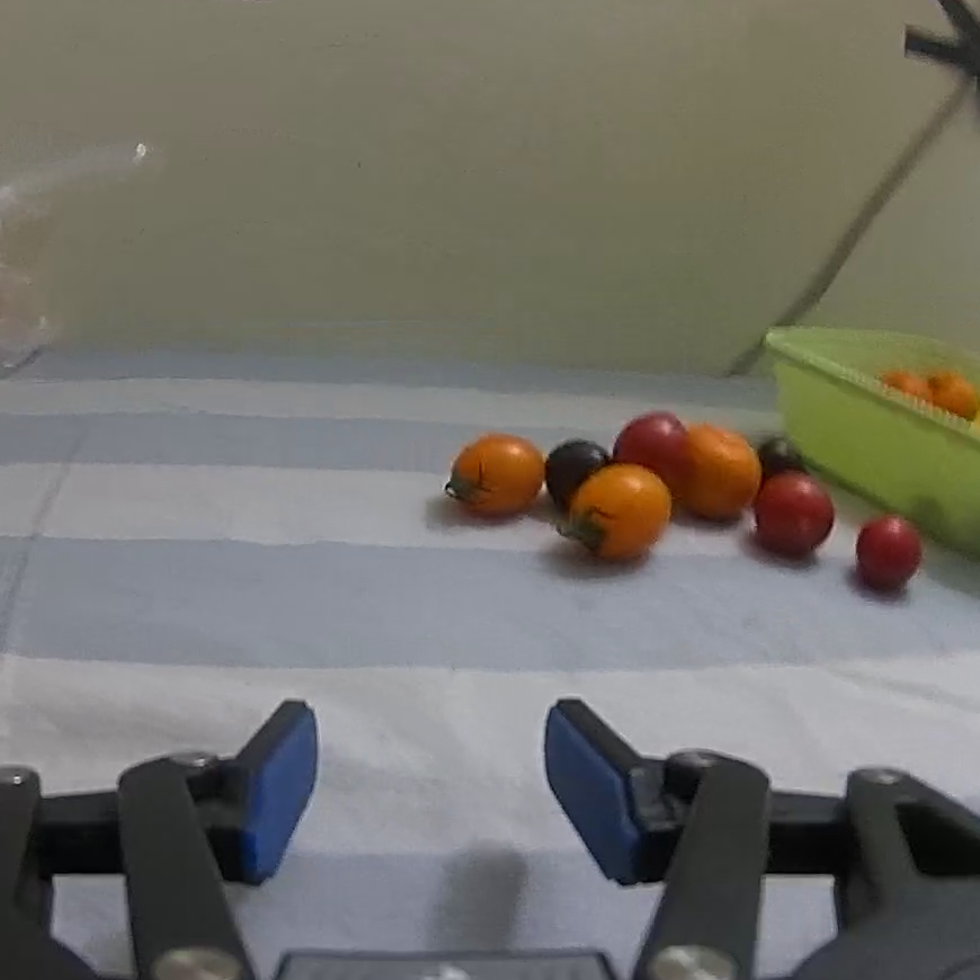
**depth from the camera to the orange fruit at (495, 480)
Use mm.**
Approximately 281 millimeters

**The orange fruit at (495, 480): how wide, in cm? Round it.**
Approximately 3 centimeters

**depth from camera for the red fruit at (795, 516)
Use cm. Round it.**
Approximately 28 centimeters

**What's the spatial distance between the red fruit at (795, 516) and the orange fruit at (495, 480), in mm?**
Approximately 107 millimeters

